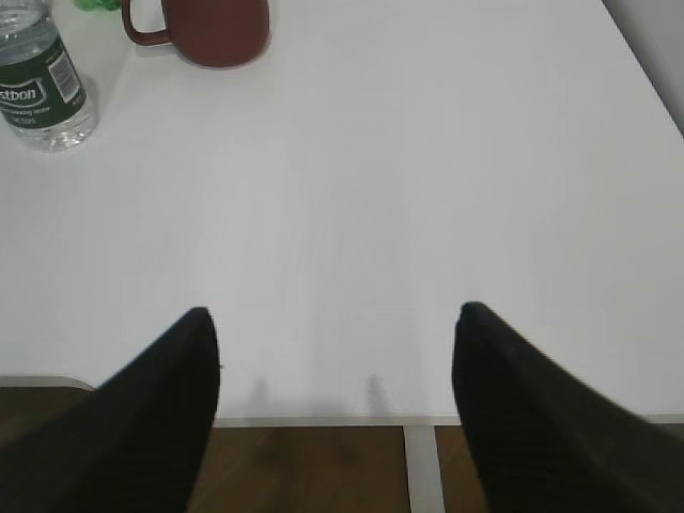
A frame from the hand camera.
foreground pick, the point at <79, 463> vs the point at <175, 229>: point at <79, 463>
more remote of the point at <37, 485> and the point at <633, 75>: point at <633, 75>
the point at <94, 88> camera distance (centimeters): 41.5
